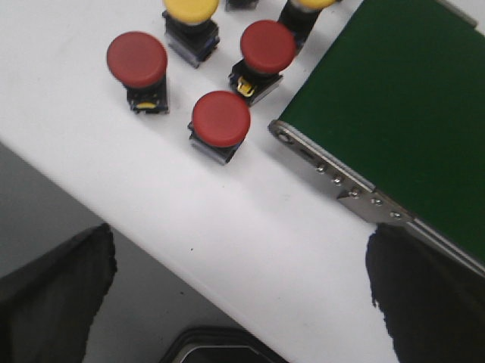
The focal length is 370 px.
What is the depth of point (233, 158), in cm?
30.9
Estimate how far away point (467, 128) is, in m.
0.26
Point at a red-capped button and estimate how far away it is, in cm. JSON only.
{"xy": [268, 48], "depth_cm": 24.9}
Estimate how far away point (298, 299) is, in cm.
29.5
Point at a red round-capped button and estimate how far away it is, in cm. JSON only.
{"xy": [137, 56], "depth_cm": 24.0}
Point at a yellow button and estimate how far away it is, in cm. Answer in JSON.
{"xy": [189, 14], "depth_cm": 24.8}
